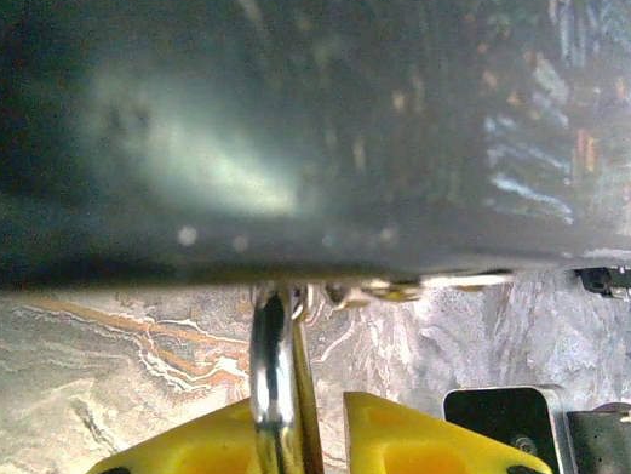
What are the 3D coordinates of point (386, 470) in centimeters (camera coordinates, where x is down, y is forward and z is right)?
(3.0, 6.2, 0.9)

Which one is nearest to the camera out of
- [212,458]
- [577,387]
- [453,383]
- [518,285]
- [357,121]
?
[357,121]

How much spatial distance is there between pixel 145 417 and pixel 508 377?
230 mm

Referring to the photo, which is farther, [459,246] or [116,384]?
[116,384]

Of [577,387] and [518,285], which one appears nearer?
[518,285]

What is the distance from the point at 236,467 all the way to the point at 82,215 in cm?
4.8

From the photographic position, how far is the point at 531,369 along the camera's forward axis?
30.6cm

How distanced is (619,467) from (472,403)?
0.158ft

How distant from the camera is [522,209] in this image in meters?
0.065

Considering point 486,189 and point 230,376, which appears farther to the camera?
point 230,376

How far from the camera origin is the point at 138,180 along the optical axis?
3.9cm

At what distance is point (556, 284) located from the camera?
345 millimetres

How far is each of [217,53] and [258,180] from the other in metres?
0.012

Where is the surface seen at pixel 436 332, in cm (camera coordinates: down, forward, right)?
(4.2, 21.0, 5.3)

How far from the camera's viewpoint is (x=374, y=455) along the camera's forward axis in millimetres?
65

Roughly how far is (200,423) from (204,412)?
0.048 m

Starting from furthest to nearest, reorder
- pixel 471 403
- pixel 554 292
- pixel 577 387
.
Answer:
1. pixel 577 387
2. pixel 554 292
3. pixel 471 403

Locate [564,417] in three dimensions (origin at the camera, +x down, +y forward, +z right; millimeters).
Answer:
(63, 165, 87)

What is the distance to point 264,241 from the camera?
45mm

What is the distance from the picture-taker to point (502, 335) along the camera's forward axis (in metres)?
0.267

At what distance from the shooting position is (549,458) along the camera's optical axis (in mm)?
156

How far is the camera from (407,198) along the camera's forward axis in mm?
53
